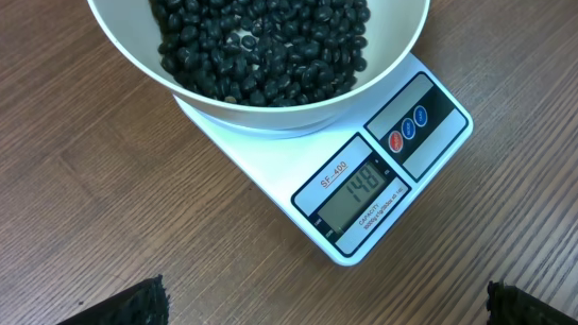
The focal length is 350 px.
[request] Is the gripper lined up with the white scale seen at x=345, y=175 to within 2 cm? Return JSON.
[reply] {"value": false}
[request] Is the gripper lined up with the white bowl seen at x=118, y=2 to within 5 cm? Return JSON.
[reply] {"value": false}
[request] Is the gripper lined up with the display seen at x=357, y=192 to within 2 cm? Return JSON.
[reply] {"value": false}
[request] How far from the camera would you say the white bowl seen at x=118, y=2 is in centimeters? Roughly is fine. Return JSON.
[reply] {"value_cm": 17}
